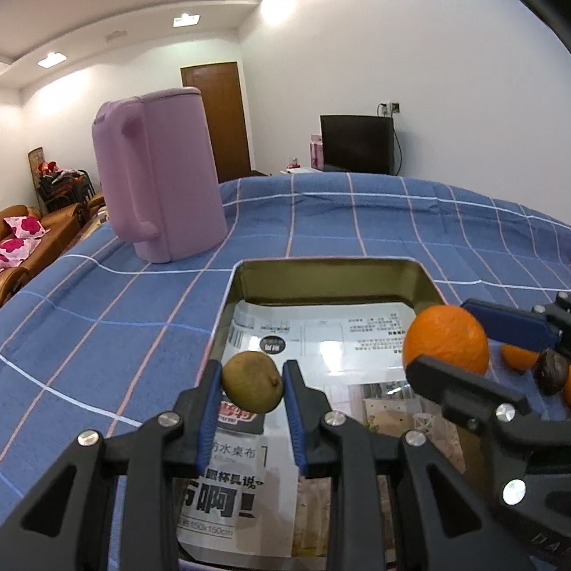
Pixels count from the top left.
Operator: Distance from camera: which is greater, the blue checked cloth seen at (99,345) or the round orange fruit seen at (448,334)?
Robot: the blue checked cloth
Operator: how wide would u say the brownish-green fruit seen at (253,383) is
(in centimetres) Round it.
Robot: 2 cm
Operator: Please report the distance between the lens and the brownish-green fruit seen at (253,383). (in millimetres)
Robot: 102 mm
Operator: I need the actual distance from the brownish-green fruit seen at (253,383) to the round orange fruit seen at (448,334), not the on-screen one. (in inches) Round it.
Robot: 3 in
